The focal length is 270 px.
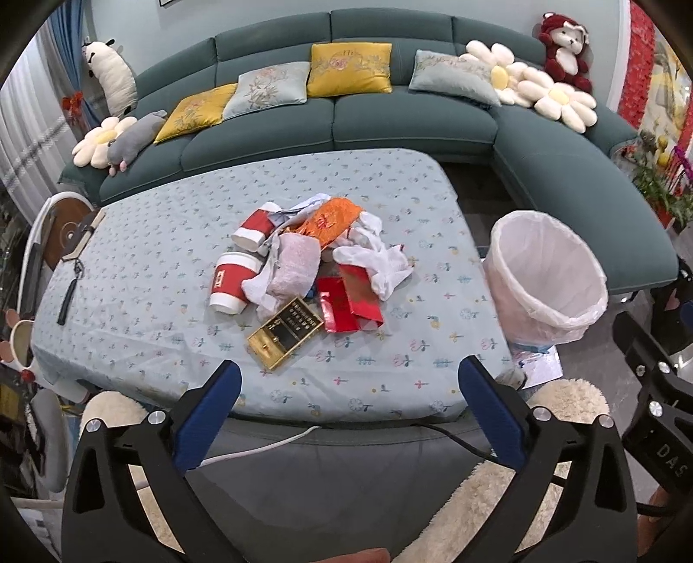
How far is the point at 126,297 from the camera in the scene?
0.407 meters

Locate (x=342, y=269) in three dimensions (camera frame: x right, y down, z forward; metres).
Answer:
(-0.007, -0.016, 0.343)

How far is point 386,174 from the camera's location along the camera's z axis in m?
0.542

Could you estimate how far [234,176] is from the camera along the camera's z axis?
1.988 feet

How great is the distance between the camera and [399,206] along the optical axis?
0.476 meters

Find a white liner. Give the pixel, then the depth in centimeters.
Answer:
(546, 277), 47.5 centimeters

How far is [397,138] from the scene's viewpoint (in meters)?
0.921

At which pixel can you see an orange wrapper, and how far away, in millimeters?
(331, 221), 360 millimeters

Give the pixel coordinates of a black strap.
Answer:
(69, 295)

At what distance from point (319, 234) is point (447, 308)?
0.204 m

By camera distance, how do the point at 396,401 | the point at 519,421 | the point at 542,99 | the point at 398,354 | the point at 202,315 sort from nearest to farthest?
the point at 519,421, the point at 396,401, the point at 398,354, the point at 202,315, the point at 542,99

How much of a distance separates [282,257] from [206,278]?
0.168 meters

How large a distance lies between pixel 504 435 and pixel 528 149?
40.88 inches

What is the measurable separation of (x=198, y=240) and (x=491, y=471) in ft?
1.965

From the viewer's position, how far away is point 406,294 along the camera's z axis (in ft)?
1.210

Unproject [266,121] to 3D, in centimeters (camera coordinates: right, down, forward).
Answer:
(-34.0, -66.7, 93.5)

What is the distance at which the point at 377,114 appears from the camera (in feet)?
2.950

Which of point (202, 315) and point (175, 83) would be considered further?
point (175, 83)

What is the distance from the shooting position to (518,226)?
427mm

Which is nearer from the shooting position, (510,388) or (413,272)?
(510,388)
